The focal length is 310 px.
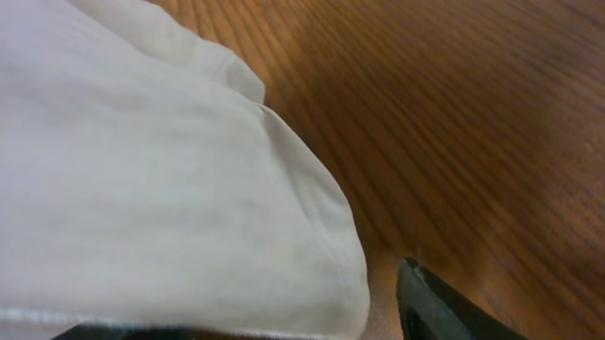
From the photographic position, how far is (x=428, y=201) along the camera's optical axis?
0.580ft

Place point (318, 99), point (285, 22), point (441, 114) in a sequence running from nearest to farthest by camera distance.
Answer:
point (441, 114) < point (318, 99) < point (285, 22)

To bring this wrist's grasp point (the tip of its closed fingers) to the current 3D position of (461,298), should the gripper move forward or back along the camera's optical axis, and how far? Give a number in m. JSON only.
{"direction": "back", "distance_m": 0.026}

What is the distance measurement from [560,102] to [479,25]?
2.81 inches

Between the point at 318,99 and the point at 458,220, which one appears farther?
the point at 318,99

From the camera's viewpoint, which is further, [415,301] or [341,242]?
[341,242]

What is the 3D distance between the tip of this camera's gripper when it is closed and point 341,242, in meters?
0.081

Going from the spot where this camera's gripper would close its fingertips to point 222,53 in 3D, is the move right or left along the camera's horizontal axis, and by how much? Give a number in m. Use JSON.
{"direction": "left", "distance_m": 0.067}

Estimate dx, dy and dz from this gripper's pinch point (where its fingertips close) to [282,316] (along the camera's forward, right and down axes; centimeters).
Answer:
(6.5, -0.9, 4.3)

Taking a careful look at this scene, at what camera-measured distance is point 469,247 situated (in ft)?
0.531

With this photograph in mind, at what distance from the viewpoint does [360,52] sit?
22.8cm

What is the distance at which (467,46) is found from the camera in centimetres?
19.9

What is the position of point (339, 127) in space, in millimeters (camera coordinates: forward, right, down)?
(214, 28, -29)

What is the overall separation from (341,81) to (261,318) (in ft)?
0.542

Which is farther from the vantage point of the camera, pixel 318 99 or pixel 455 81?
pixel 318 99

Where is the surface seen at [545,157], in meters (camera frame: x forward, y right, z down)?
(0.163, 0.132, -0.006)

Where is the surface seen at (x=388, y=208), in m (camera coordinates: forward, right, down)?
(0.184, 0.053, 0.024)

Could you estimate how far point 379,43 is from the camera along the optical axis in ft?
0.737

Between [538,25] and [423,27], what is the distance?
67 millimetres

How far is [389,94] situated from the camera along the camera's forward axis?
20.8 centimetres

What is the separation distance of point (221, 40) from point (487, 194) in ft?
0.838

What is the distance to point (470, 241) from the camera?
163 millimetres

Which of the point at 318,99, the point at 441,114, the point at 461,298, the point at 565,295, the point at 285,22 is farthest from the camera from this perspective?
the point at 285,22

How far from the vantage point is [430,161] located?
184 mm

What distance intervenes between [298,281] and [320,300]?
0.60 inches

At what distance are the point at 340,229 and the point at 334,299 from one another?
3.8 centimetres

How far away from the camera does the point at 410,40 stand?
0.709 ft
